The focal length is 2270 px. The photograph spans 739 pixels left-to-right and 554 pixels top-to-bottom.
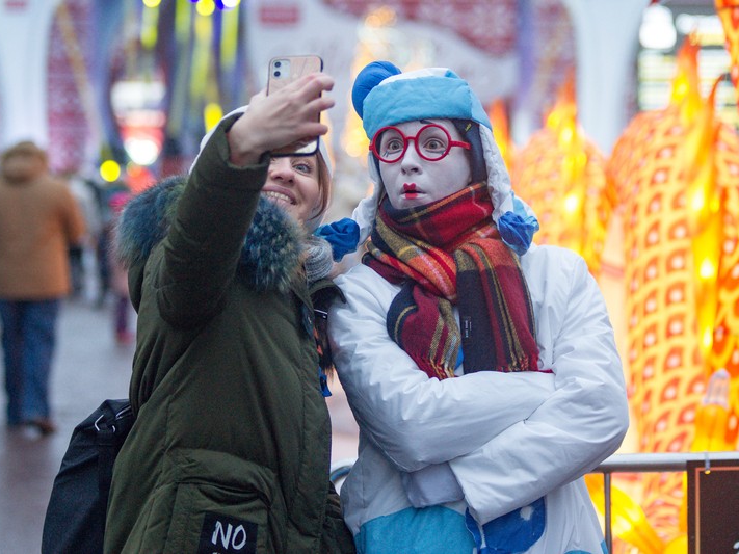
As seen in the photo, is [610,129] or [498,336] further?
[610,129]

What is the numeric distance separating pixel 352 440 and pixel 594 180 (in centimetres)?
351

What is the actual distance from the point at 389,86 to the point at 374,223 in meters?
0.33

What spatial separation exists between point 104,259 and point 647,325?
60.5 feet

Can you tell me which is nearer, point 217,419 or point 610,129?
point 217,419

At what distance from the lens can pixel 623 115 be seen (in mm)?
41994

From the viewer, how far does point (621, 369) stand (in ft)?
14.2

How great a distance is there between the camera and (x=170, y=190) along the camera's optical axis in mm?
4063

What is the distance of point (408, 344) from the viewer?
423cm

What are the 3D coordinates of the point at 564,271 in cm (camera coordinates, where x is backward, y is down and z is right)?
(-451, -1, 39)

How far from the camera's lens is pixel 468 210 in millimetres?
4453

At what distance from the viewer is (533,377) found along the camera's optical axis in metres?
4.21

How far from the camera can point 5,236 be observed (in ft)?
46.0

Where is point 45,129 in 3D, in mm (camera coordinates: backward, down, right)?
(-46009, -2987, -6562)

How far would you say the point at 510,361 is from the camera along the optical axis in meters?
4.23

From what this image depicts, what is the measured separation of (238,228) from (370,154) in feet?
4.17

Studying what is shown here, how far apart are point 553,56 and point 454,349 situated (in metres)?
39.3

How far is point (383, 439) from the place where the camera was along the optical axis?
13.6ft

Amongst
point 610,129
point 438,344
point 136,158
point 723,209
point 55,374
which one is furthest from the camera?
point 136,158

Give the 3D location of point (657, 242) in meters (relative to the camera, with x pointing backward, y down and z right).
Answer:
(-8.69, -0.13, 1.10)

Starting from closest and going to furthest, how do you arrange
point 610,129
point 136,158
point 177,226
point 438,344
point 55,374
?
point 177,226 < point 438,344 < point 55,374 < point 610,129 < point 136,158

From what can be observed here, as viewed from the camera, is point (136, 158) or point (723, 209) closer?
point (723, 209)

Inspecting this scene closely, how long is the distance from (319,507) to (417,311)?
18.7 inches
